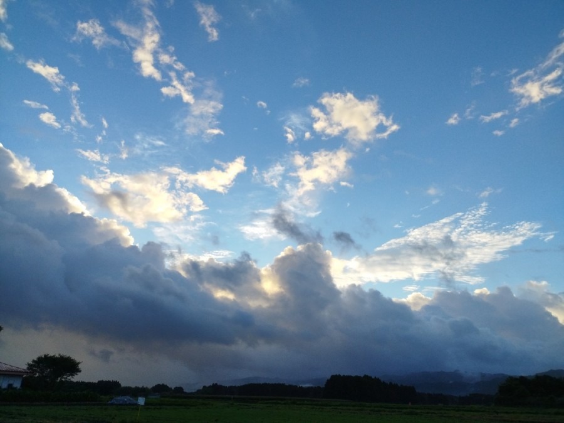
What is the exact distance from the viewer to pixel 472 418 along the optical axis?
57.0 m

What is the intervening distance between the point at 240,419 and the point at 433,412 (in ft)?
169

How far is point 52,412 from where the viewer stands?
39656 mm

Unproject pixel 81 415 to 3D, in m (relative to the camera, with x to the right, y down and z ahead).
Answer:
(-18.00, 18.37, 36.84)

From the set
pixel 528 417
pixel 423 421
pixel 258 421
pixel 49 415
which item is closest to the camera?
pixel 49 415

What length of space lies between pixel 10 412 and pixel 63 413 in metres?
5.07

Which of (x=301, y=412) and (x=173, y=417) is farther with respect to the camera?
(x=301, y=412)

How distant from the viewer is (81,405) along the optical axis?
6012cm

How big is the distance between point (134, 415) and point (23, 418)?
13219 mm

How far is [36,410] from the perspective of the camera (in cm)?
4034

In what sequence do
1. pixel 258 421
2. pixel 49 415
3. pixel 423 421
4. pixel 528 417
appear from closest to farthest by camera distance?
1. pixel 49 415
2. pixel 258 421
3. pixel 423 421
4. pixel 528 417

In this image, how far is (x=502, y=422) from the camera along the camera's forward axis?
2031 inches

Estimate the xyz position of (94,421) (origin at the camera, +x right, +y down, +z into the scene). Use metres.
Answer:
(-14.38, 16.08, 31.39)

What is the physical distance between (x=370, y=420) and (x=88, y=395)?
1841 inches

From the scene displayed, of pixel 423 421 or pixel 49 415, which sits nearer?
pixel 49 415

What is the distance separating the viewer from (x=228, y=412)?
5641 cm

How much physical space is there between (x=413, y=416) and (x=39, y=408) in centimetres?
5272

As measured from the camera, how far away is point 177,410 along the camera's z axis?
5697 cm

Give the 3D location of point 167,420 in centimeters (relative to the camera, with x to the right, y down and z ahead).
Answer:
(-1026, 1862, 3656)

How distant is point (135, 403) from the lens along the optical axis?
235ft

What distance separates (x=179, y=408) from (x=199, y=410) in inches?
239

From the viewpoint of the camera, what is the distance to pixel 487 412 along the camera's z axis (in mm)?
79062
